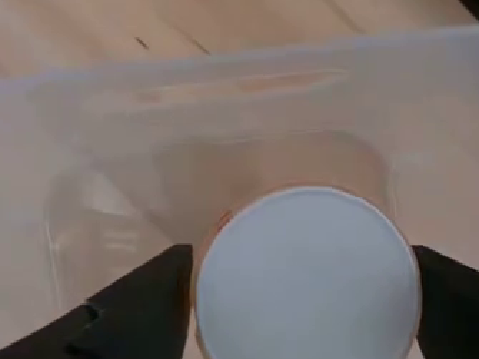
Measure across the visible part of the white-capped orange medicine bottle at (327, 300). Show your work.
Real size ≈ 4.4 cm
Edges: (195, 300), (419, 300)
Size in pixels = 419 - 195 = 224 px
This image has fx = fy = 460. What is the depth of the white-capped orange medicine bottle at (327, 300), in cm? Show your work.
Depth = focal length × real size / size in pixels = 460 × 4.4 / 224 = 9.0 cm
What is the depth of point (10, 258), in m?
0.154
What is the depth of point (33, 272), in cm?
15.5
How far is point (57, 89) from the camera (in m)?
0.153
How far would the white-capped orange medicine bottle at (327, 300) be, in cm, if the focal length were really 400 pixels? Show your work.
Depth = focal length × real size / size in pixels = 400 × 4.4 / 224 = 7.9 cm
